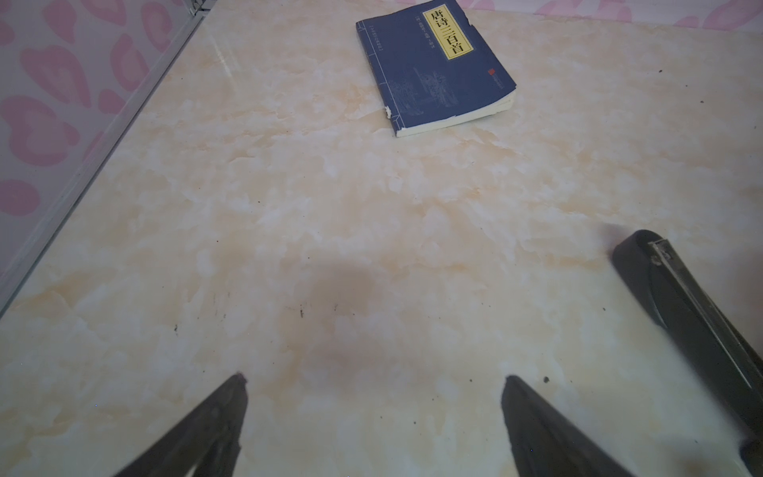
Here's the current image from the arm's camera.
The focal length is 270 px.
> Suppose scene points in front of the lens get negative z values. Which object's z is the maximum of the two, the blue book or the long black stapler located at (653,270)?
the long black stapler
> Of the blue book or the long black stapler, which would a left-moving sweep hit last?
the blue book
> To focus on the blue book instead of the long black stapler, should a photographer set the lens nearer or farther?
farther
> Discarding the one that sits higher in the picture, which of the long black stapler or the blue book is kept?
the long black stapler
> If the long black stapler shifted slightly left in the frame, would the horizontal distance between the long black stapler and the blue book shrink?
yes
